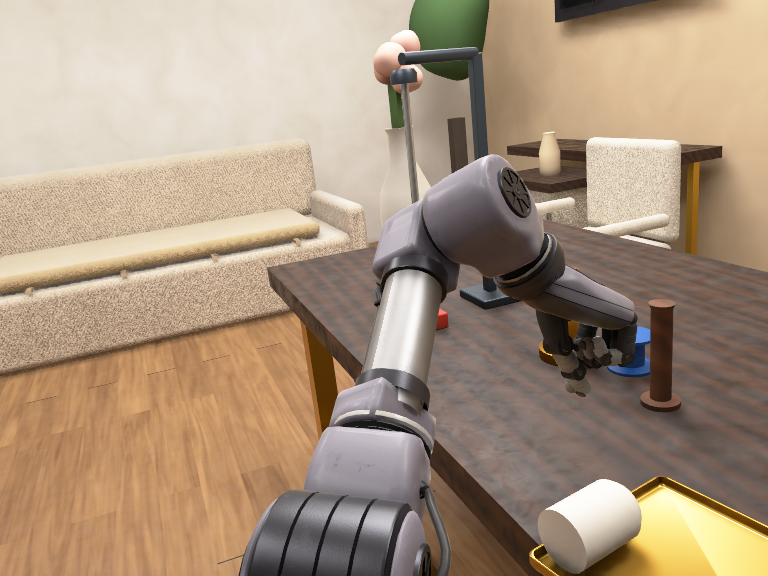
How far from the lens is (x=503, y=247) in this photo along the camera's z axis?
527 millimetres

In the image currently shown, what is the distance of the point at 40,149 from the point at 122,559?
140.82 inches

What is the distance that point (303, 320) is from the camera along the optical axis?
5.466ft

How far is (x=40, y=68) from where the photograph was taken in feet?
14.658

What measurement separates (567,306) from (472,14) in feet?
13.458

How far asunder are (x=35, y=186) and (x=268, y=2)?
2.158 meters

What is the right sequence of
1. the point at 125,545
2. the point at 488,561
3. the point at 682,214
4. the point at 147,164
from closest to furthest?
the point at 488,561
the point at 125,545
the point at 682,214
the point at 147,164

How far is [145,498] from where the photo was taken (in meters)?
2.243

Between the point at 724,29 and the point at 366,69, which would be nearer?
the point at 724,29

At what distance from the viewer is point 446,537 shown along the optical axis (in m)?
0.373

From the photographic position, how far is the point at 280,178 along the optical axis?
4.660 metres

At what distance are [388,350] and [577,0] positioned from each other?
4.248 m

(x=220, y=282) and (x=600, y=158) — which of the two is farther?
(x=220, y=282)

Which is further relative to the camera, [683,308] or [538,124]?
[538,124]

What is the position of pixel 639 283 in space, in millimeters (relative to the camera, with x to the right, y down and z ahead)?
(588, -10, 1501)

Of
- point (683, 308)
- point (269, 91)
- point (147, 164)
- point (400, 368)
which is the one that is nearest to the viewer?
point (400, 368)

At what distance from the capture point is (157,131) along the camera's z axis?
4829mm

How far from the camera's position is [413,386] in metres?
0.454

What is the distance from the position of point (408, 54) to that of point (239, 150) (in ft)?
11.501

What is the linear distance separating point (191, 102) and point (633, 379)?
4.505 metres

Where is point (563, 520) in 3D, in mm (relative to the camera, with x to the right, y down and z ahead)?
(177, 230, 645)

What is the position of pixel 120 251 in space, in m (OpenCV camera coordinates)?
(-1.533, -0.212, 3.792)

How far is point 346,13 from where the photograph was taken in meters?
5.126
